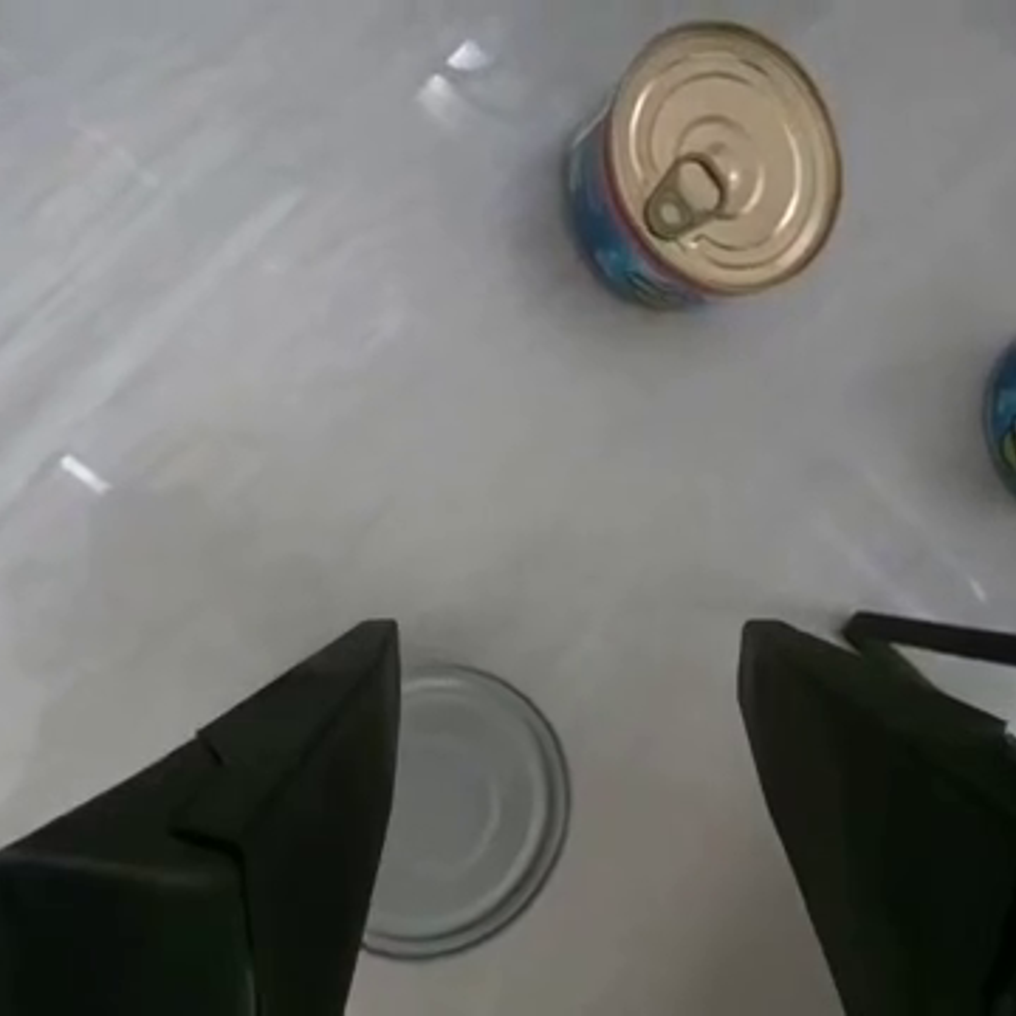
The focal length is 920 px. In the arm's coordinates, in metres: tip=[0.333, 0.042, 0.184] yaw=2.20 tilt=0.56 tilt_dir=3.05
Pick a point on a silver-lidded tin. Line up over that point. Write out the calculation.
Silver-lidded tin: pixel (458, 805)
Where the gripper would land: (290, 614)
Offset right in the picture ≈ 0.043 m
Offset up in the picture ≈ -0.056 m
Picture right, in the arm's axes = (cos(yaw), sin(yaw)) = (cos(2.20), sin(2.20)) = (-0.589, 0.808)
Picture up, in the arm's axes = (-sin(yaw), cos(yaw)) = (-0.808, -0.589)
Move = offset right · picture right + offset up · picture up = 0.043 · (-0.589, 0.808) + (-0.056) · (-0.808, -0.589) = (0.020, 0.068) m
Target = tip + move = (0.333, 0.042) + (0.020, 0.068) = (0.353, 0.110) m
Length of the move = √(0.020² + 0.068²) = 0.071 m
Lined up to begin with (within 0.02 m)? 0.071 ≥ 0.02, so no
